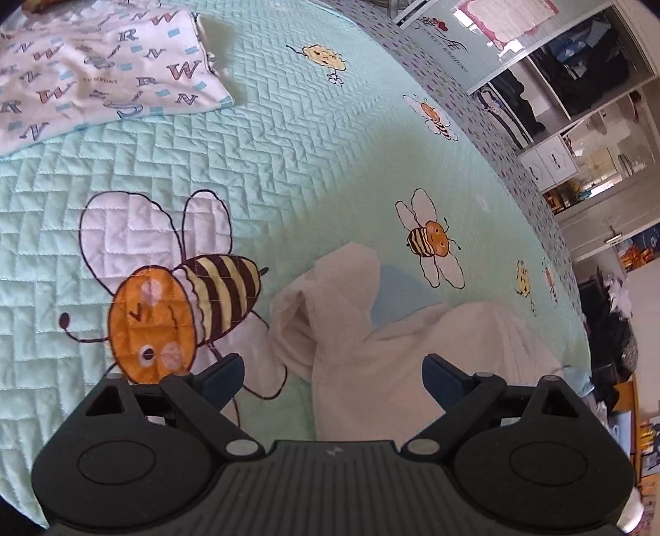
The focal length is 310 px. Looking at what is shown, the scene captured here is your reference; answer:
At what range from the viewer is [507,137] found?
6.612ft

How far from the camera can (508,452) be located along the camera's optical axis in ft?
0.18

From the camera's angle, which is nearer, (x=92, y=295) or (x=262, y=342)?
(x=92, y=295)

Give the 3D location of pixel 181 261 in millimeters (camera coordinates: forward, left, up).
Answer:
(177, 95, 16)

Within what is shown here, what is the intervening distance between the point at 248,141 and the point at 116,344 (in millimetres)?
205

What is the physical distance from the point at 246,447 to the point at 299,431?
14.2cm

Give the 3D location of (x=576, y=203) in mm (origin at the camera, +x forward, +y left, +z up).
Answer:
(2778, -2931, 996)

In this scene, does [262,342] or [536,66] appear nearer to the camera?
[262,342]

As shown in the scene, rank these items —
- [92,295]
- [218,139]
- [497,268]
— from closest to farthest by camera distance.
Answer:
[92,295] → [218,139] → [497,268]

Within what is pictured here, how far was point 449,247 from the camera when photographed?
1.334 feet

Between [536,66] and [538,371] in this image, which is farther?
[536,66]

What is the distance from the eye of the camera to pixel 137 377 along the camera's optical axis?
13.8cm

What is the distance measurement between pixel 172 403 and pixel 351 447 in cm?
5.1

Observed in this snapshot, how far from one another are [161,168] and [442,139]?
1.873 ft

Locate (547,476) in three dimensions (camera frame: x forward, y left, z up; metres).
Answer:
(0.044, -0.045, -0.040)

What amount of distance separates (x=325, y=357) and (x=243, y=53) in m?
0.37

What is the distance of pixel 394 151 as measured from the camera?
0.42 metres

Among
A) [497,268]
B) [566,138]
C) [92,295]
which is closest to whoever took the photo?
[92,295]

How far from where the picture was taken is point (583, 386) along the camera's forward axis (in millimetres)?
550

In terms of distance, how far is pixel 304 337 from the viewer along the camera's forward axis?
20.9 centimetres

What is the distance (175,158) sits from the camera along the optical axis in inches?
7.85

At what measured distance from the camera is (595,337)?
4.862 feet

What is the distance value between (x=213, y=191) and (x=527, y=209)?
106.8cm
